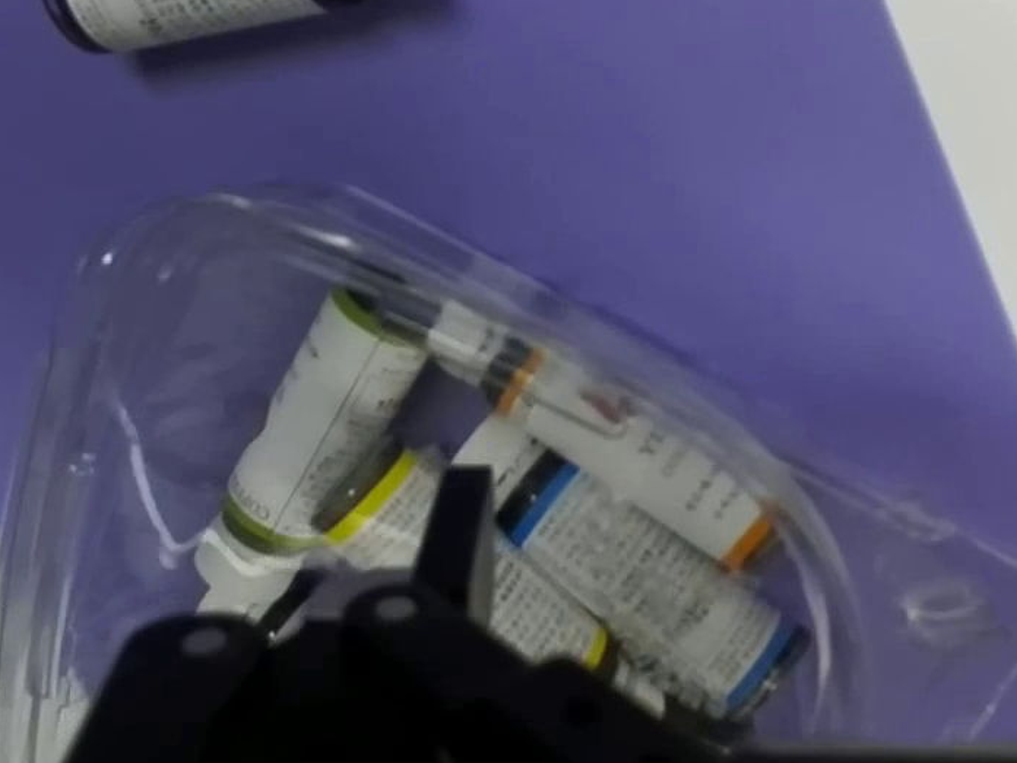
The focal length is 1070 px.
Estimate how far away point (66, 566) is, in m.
0.21
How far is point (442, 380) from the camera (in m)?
0.23
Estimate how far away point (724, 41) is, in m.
0.20
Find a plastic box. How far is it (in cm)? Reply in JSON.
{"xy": [927, 614], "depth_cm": 16.0}
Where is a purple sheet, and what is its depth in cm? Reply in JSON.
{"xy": [634, 107], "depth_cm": 20.9}
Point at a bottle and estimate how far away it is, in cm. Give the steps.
Location: (713, 640)
Edge pixels: (461, 450), (772, 690)
Apparent span = √((772 - 461)² + (690 - 450)²) = 393 px
Real span ≈ 7.9 cm
Depth = focal length · real span / apparent span = 1070 · 7.9 / 393 = 21.5 cm
